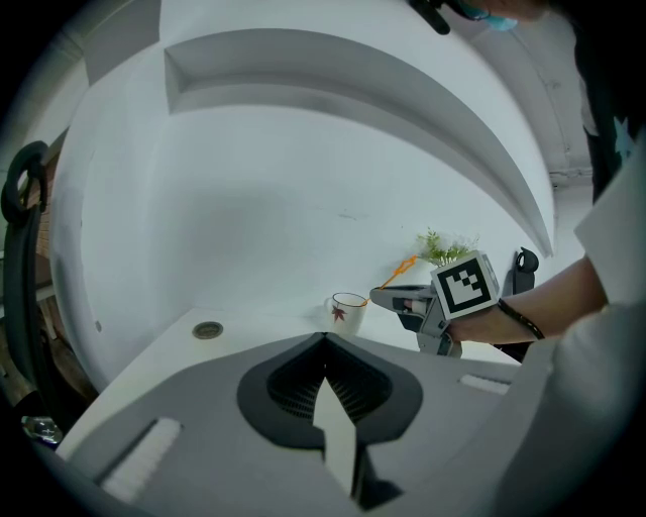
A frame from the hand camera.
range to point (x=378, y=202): 392 mm
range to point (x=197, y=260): 321 mm
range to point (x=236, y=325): 304 mm
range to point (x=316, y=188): 356 mm
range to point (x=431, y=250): 315 mm
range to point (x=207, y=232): 318 mm
